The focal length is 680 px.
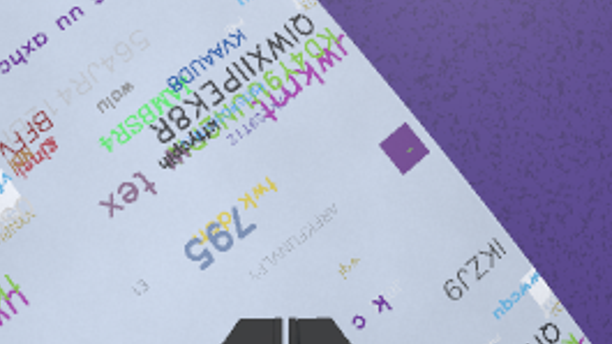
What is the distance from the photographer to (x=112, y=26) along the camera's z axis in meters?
0.144

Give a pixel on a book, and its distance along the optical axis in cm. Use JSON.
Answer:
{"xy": [132, 227], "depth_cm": 13.9}

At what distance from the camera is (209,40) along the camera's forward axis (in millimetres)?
147

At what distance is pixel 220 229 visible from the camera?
0.142m

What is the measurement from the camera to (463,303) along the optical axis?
0.148m

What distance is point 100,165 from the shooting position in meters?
0.140

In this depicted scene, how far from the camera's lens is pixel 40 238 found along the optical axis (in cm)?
13.5
